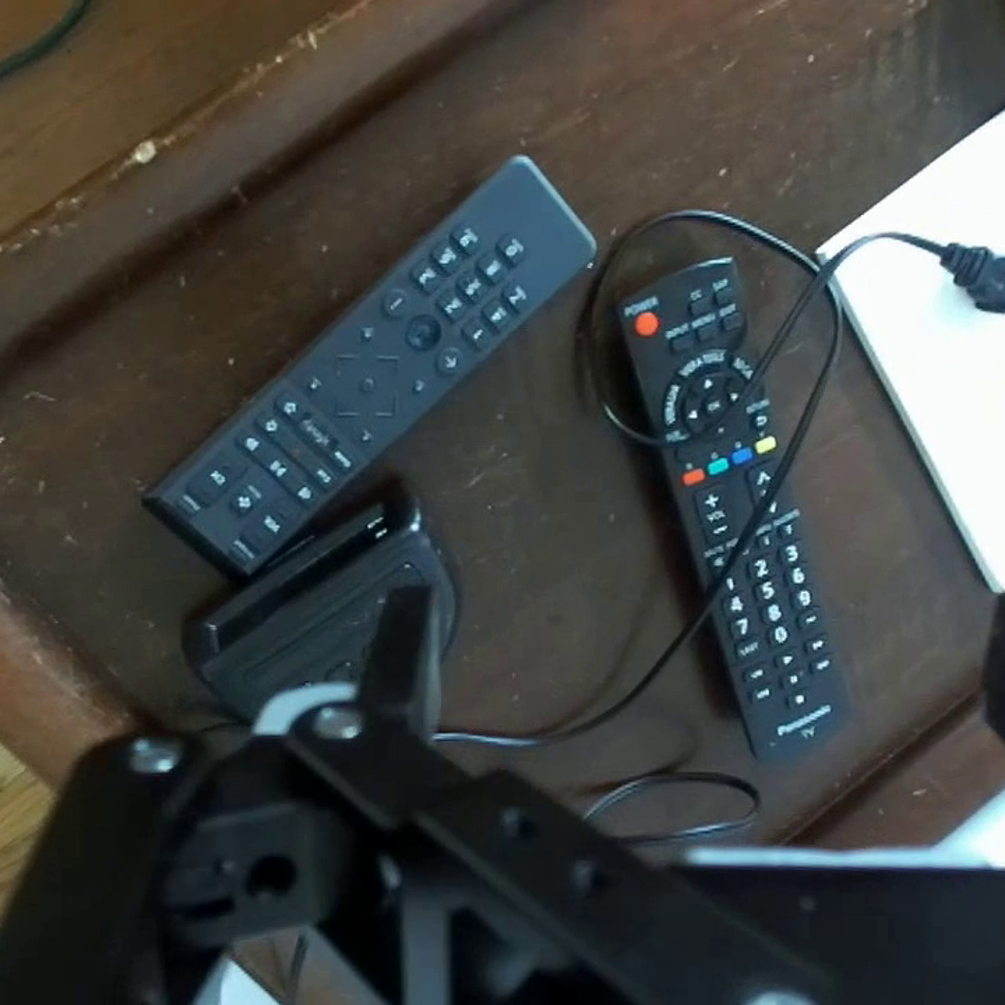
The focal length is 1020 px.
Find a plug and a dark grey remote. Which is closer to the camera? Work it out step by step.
Plug: pixel (988, 274), depth ≈ 41.3 cm
Dark grey remote: pixel (511, 246), depth ≈ 35.3 cm
Depths: 35.3 < 41.3
Closer to the camera: dark grey remote
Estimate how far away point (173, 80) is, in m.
0.935
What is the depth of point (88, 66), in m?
0.915
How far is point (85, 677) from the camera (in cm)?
36.6
